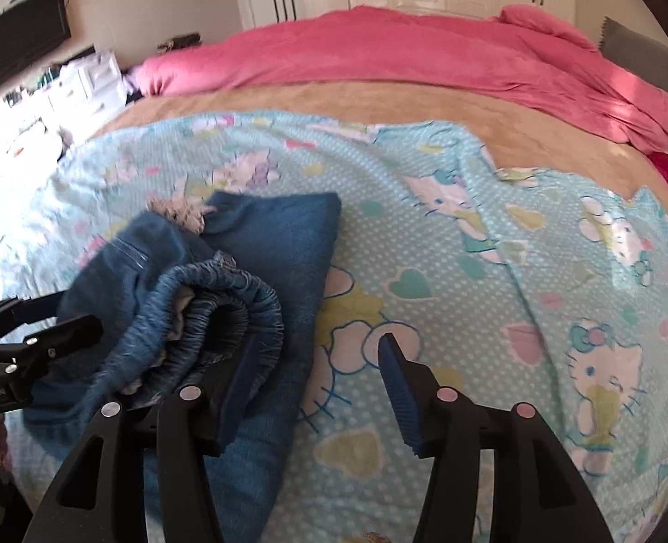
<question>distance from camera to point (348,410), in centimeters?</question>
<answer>12.9 centimeters</answer>
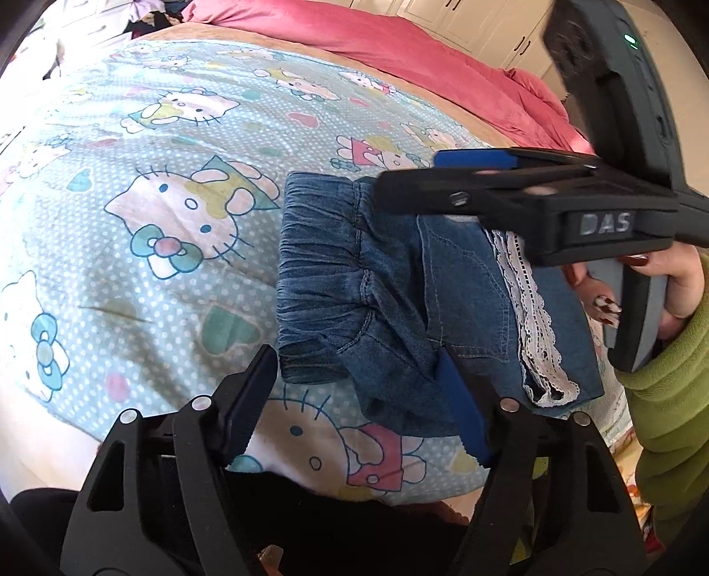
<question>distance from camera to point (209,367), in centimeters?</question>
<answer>11.2 centimeters</answer>
